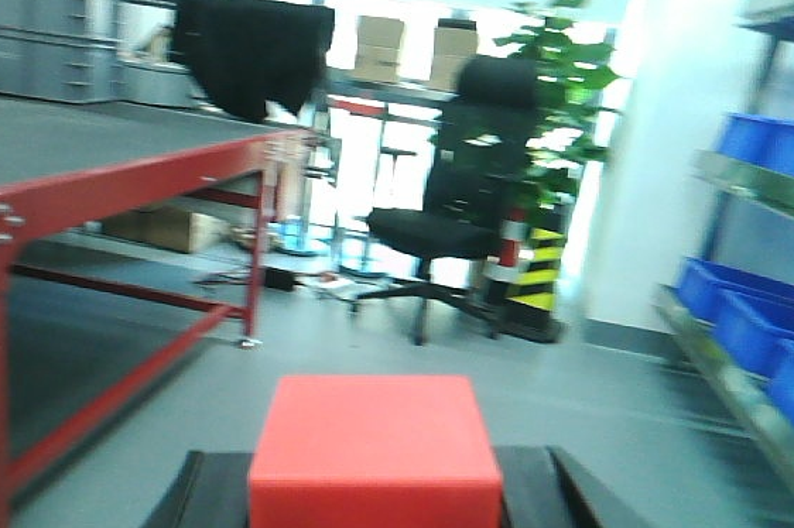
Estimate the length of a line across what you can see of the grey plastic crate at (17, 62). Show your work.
Physical size ≈ 21.2 cm
Edges: (14, 94), (22, 31)
Size in pixels = √((22 − 14)² + (94 − 31)²) = 64 px
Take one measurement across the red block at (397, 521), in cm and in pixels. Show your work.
Physical size ≈ 3.1 cm
Edges: (250, 521), (498, 521)
Size in pixels = 498 − 250 = 248 px
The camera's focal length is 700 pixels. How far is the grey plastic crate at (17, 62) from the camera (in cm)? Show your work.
Distance from the camera = focal length × physical size / size in pixels = 700 × 21.2 / 64 = 231.9 cm
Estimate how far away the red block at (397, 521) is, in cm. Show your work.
Distance from the camera = focal length × physical size / size in pixels = 700 × 3.1 / 248 = 8.8 cm
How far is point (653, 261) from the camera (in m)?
2.956
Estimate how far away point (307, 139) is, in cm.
281.2
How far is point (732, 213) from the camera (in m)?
2.840
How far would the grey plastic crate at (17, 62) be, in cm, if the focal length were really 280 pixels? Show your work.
Distance from the camera = focal length × physical size / size in pixels = 280 × 21.2 / 64 = 92.8 cm
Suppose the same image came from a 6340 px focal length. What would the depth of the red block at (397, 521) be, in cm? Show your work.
Distance from the camera = focal length × physical size / size in pixels = 6340 × 3.1 / 248 = 79.2 cm
